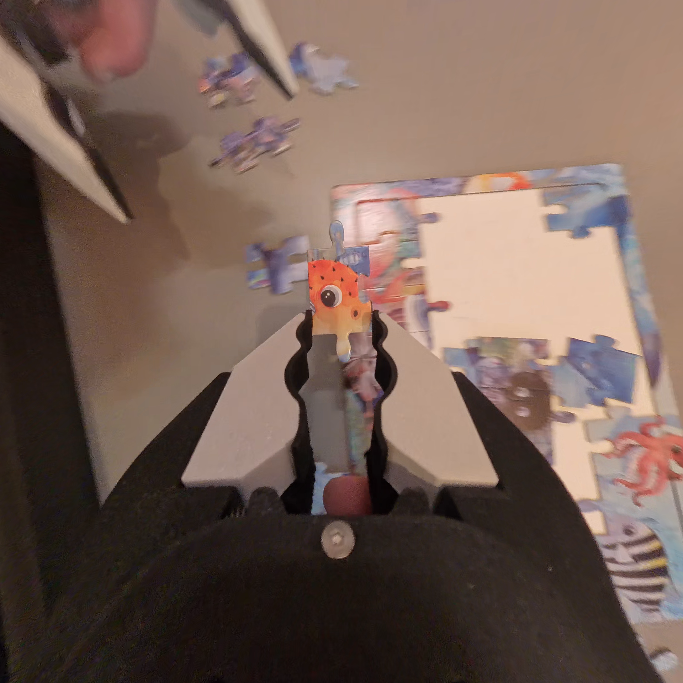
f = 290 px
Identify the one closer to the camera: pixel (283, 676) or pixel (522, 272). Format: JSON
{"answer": "pixel (283, 676)"}
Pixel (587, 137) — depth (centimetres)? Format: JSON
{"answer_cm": 22.1}
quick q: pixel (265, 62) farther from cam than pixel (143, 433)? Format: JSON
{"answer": false}
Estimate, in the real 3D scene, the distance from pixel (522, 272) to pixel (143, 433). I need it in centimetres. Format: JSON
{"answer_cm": 28.8}
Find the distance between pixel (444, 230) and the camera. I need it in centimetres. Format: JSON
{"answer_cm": 21.3}
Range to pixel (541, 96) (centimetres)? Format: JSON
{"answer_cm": 22.8}
